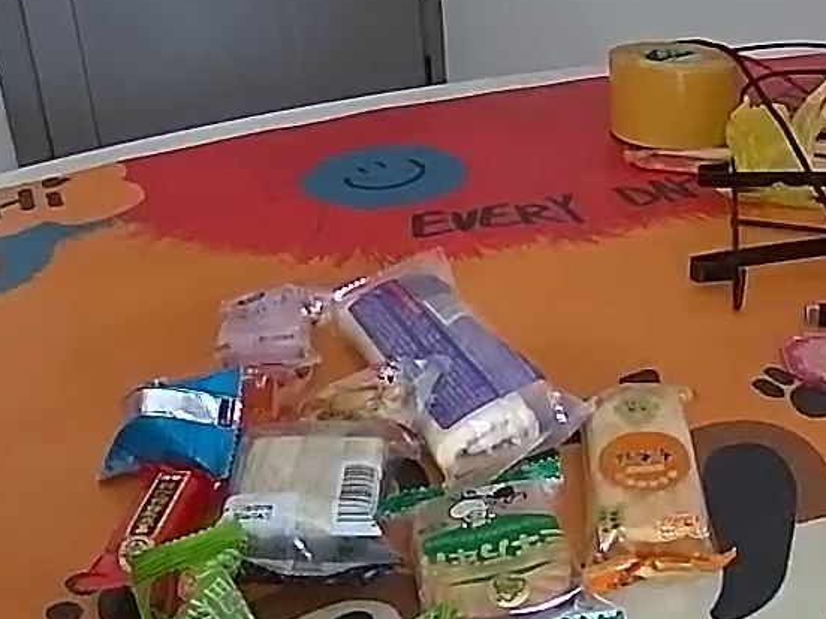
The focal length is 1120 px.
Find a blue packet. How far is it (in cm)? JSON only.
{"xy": [178, 423], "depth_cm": 40.7}
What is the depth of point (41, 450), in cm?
45.8
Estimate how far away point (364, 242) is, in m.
0.569
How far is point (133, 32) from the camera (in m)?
2.033
